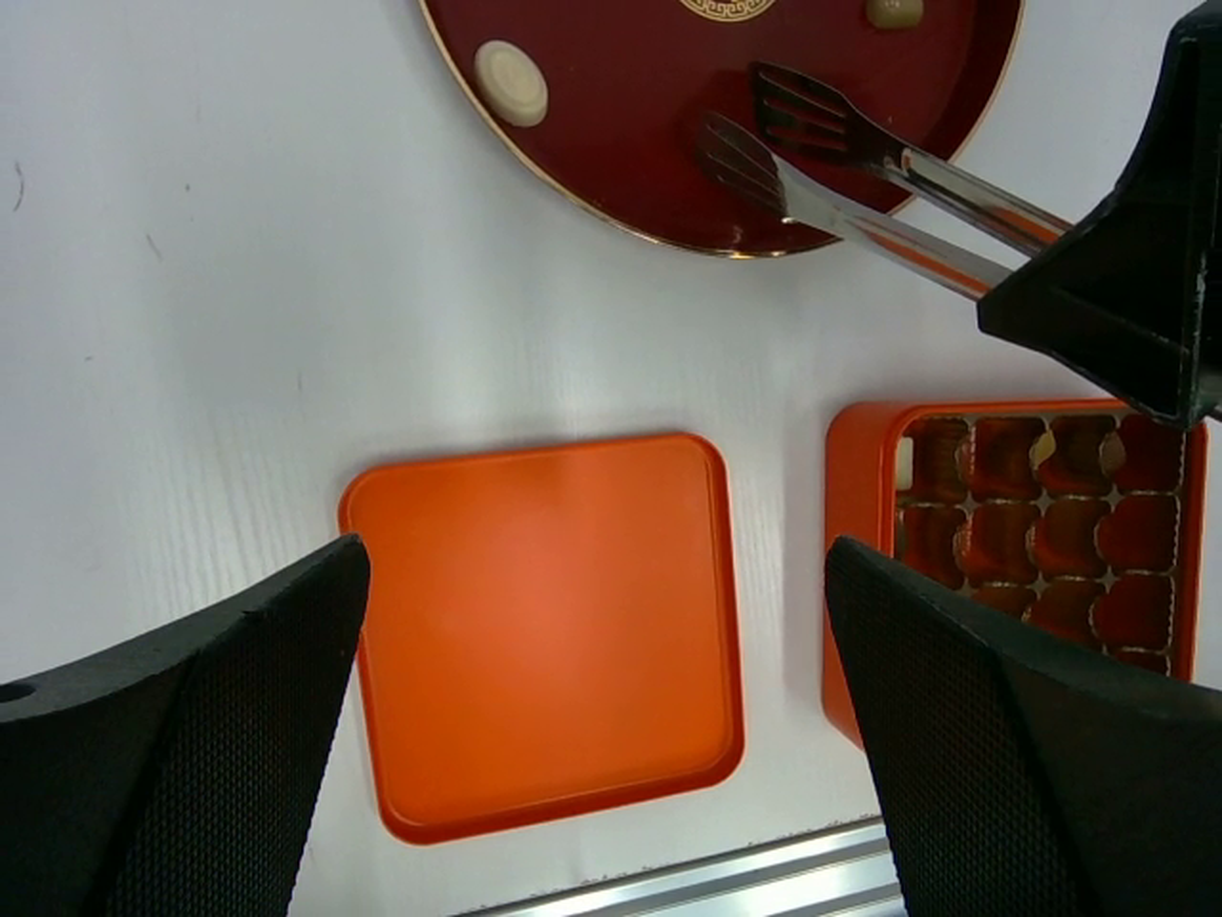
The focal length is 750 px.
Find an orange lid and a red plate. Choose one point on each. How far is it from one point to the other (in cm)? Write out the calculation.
Orange lid: at (548, 640), depth ≈ 37.1 cm
Red plate: at (634, 67), depth ≈ 35.0 cm
Gap in the image plane ≈ 27.6 cm
Depth gap = 37.1 - 35.0 = 2.1 cm
Distance = √(gap in the image plane² + depth gap²) = √(27.6² + 2.1²) = 27.7 cm
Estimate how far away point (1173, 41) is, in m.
0.15
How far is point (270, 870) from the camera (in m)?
0.11
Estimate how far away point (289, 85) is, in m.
0.32
